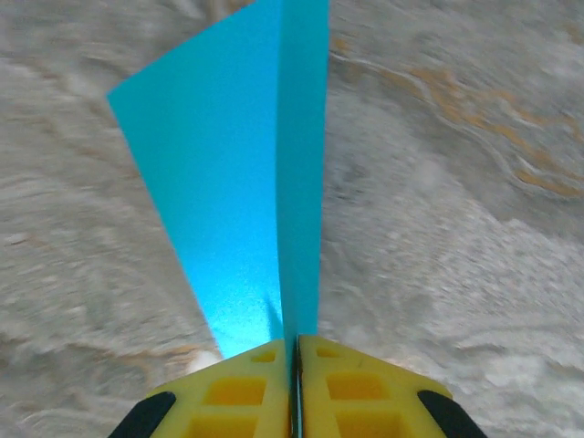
Operator: Please determine whether the surface at <111, 381> is closer to the camera than the surface at <487, 218>.
Robot: No.
Operator: Depth estimate for the surface at <280, 15>, please. Tell me briefly.
Robot: Roughly 131 mm from the viewpoint.
Operator: Depth estimate for the surface at <73, 315>, please. Tell me briefly.
Robot: Roughly 162 mm.
Operator: Give me the direct distance from the surface at <75, 264> to the surface at <73, 315>. Tell me briefly.
Robot: Close to 25 mm.
